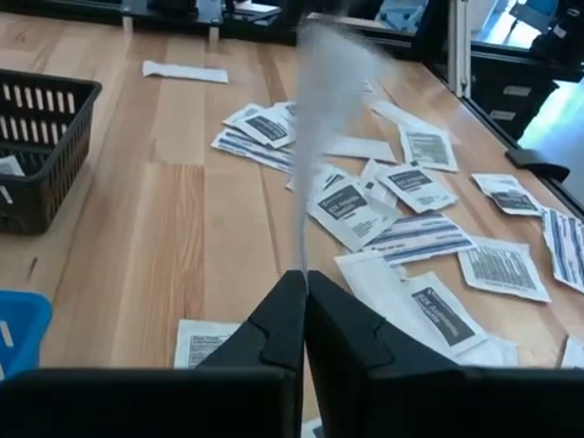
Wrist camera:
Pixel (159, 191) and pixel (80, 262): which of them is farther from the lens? pixel (159, 191)
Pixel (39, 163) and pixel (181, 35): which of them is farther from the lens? pixel (181, 35)
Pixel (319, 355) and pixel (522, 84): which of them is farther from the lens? pixel (522, 84)
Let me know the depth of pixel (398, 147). 388 millimetres
